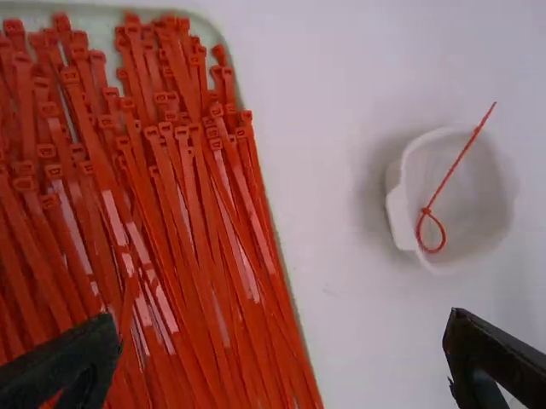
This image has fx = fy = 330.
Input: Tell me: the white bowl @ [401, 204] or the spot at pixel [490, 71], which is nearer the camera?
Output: white bowl @ [401, 204]
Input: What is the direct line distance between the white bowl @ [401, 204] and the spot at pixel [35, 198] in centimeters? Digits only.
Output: 27.5
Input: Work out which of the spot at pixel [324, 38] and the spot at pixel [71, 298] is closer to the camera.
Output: spot at pixel [71, 298]
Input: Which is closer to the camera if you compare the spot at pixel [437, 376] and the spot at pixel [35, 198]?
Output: spot at pixel [35, 198]
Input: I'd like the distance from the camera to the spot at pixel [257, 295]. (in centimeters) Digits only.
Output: 26.0
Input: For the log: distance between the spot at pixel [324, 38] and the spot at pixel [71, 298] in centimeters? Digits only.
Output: 30.8
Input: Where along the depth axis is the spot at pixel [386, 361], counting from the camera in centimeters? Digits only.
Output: 33.7
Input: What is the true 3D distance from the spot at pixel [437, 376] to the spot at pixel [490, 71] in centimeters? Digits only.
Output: 43.0
